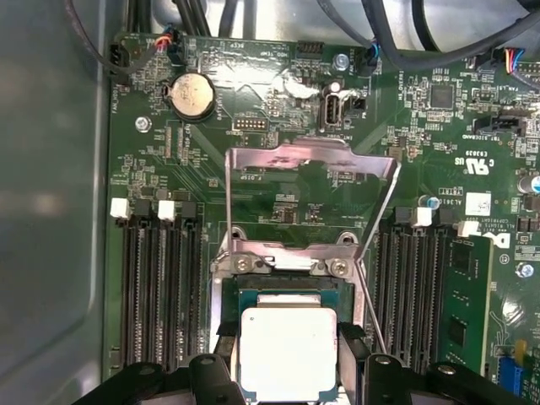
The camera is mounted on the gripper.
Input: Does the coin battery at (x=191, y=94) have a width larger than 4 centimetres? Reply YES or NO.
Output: NO
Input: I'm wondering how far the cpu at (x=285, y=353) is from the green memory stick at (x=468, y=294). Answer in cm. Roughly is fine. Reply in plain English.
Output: Best guess: 9 centimetres.
